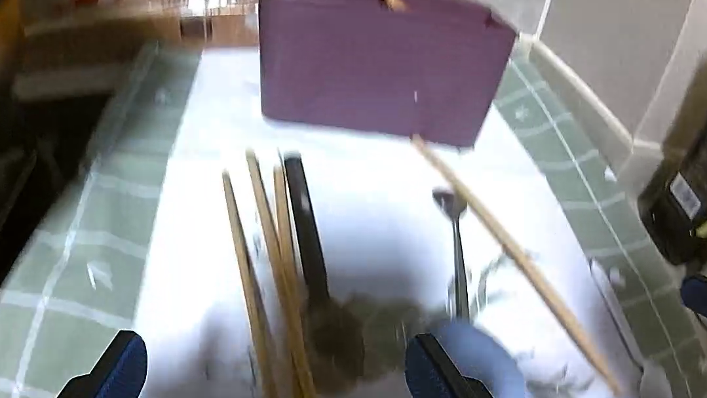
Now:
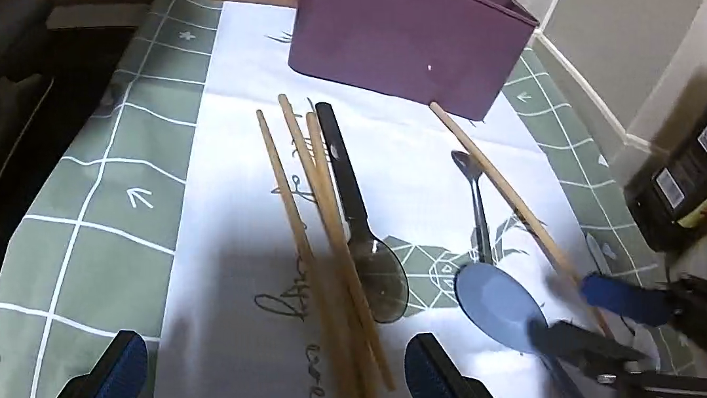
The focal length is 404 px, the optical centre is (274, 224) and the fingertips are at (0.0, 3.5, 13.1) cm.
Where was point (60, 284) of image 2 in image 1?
[27, 361]
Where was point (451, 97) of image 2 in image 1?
[436, 126]
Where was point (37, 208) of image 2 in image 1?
[9, 288]
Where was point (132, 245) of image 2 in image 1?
[91, 323]
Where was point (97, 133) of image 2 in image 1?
[67, 209]
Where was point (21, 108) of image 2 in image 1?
[7, 180]
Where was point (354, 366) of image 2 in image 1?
out of view
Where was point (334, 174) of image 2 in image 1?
[297, 234]
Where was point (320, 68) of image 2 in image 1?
[294, 113]
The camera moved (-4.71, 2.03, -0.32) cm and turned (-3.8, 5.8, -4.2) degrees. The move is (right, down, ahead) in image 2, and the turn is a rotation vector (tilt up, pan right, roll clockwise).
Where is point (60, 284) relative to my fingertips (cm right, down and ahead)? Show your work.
Match in image 1: (27, 361)
Lens distortion: too large to triangulate
Estimated depth ≈ 15.4 cm
Right of the camera ≈ -9.1 cm
Down from the camera ≈ 2.6 cm
From the fingertips = (right, down, depth) − fingertips = (-9.1, 2.6, 15.4) − (0.0, 3.5, 13.1) = (-9.1, -0.9, 2.3) cm
Would closing now pinch that exact spot? no
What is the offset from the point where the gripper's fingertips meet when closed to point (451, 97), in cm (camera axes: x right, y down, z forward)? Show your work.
Match in image 1: (436, 126)
Lens distortion: too large to triangulate
Estimated depth ≈ 30.4 cm
Right of the camera ≈ 14.9 cm
Down from the camera ≈ -10.7 cm
From the fingertips = (right, down, depth) − fingertips = (14.9, -10.7, 30.4) − (0.0, 3.5, 13.1) = (14.9, -14.2, 17.3) cm
Would closing now pinch that exact spot? no
